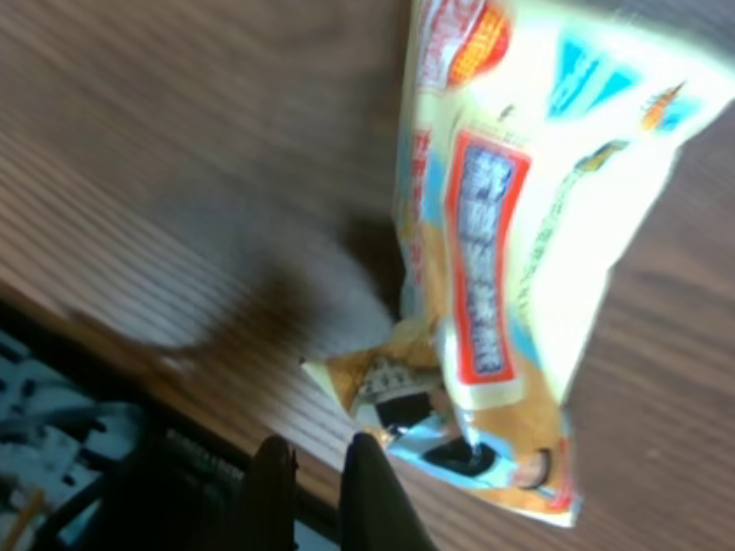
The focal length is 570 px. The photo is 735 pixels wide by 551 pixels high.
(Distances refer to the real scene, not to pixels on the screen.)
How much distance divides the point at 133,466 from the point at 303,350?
9.3cm

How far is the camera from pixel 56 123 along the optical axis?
246 millimetres

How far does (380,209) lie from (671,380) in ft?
0.500

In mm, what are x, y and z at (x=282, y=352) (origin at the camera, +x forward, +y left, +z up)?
(278, 42, -38)

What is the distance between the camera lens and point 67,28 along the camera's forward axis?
23.2 cm

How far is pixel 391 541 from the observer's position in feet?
0.210

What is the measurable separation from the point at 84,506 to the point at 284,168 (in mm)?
161

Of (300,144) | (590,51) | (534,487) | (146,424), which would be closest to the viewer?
(590,51)

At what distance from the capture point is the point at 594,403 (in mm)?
277

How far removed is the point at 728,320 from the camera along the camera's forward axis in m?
0.260

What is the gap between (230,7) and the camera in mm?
226

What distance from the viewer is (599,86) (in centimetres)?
18.3

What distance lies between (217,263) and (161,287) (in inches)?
1.28

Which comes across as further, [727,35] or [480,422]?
[727,35]

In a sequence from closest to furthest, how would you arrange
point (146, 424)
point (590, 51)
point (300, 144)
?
1. point (590, 51)
2. point (300, 144)
3. point (146, 424)

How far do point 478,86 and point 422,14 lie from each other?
2.9 centimetres

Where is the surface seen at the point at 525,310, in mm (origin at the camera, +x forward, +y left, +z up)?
(219, -58, -13)

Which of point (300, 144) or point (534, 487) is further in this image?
point (300, 144)

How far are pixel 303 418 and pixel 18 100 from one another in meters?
0.204

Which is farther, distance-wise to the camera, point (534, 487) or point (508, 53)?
point (534, 487)

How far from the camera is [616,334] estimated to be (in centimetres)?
26.5

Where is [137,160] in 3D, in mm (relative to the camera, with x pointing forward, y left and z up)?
(249, 105, 53)

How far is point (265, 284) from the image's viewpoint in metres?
0.266
